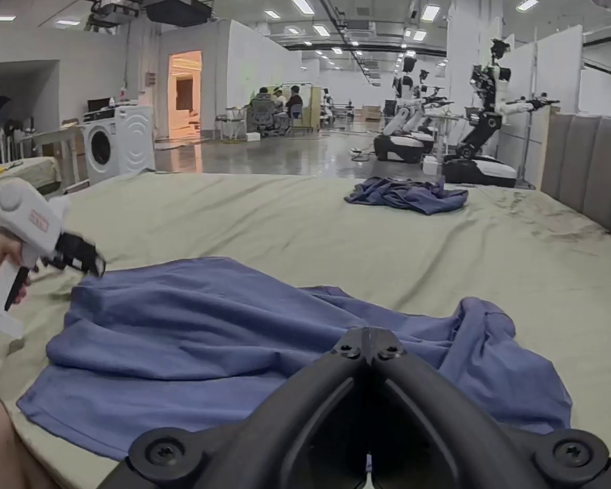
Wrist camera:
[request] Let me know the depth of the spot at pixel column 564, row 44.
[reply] Looks like 5.1 feet.
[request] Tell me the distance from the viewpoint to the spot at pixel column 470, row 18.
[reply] 13.8 feet, roughly.
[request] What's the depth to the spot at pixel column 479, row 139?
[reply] About 7.4 feet.
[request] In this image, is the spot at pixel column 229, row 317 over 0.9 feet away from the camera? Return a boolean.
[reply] True
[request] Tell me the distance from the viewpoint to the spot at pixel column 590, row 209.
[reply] Its depth is about 2.1 feet.
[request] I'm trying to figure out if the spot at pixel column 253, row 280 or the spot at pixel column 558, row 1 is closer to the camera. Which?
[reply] That would be the spot at pixel column 253, row 280.
